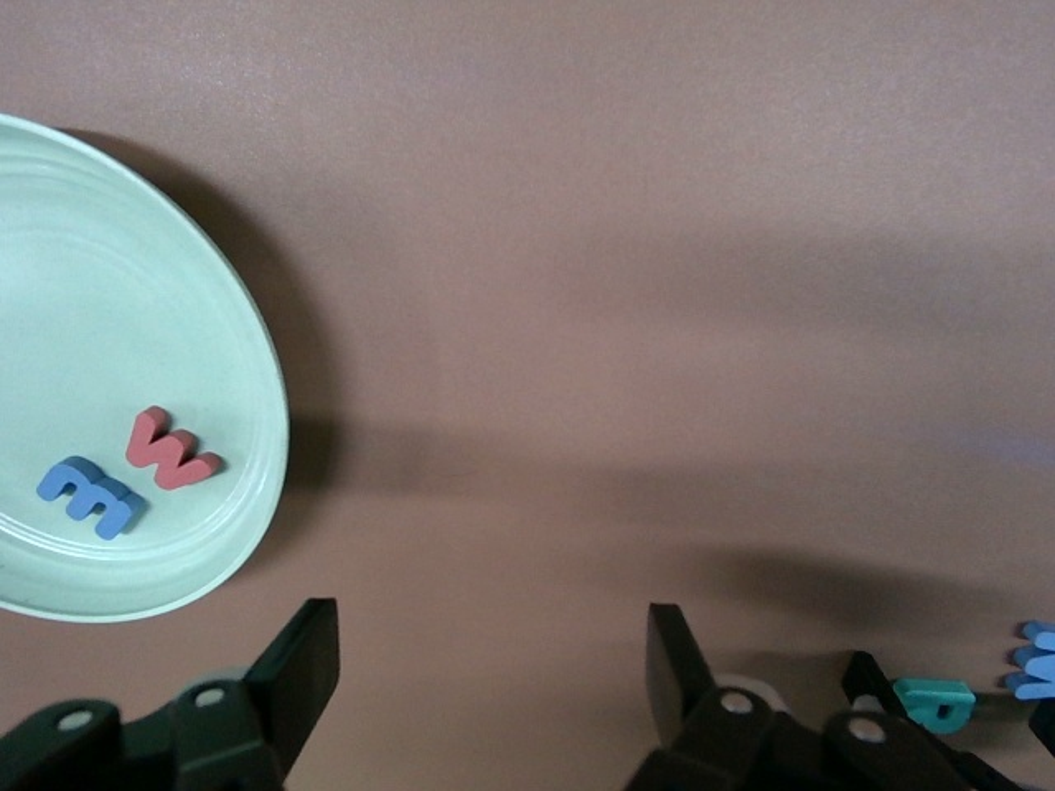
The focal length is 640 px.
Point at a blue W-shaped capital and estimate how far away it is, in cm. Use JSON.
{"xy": [75, 473], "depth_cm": 26.2}
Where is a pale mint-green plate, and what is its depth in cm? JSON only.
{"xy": [126, 313], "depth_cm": 24.8}
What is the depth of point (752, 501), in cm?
27.1
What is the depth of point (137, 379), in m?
0.257
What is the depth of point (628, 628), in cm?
29.6
